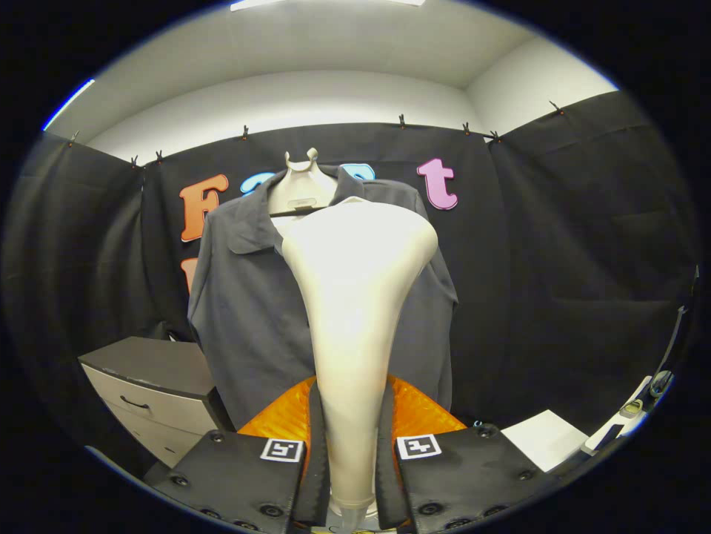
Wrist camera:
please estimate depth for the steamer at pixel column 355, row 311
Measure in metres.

0.111 m

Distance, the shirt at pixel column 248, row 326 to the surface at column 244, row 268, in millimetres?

105 mm

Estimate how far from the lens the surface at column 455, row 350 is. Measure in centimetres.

100.7 cm

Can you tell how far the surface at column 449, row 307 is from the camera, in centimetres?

34.8 cm

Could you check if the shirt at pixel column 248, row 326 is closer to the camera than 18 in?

yes

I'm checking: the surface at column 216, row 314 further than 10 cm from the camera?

yes

